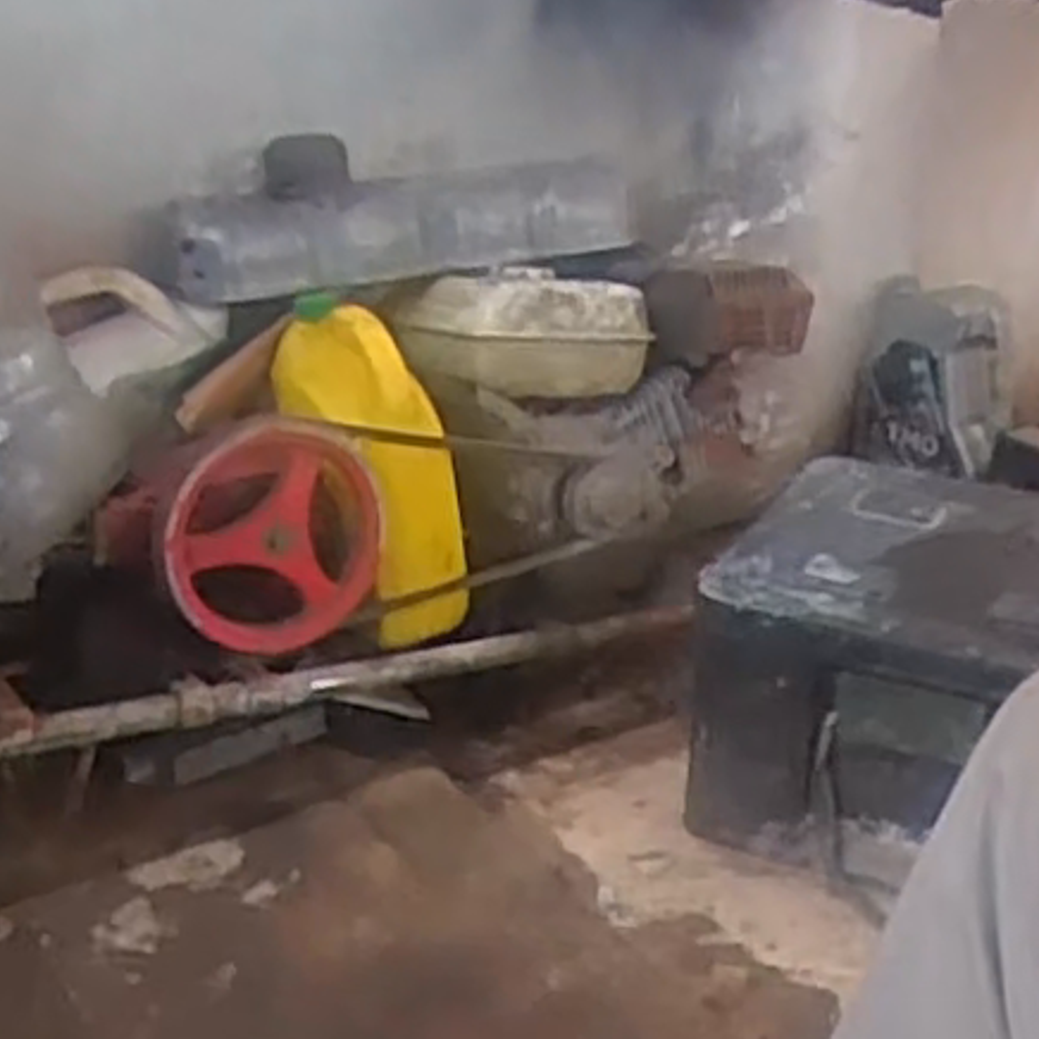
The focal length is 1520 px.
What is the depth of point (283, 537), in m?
1.183
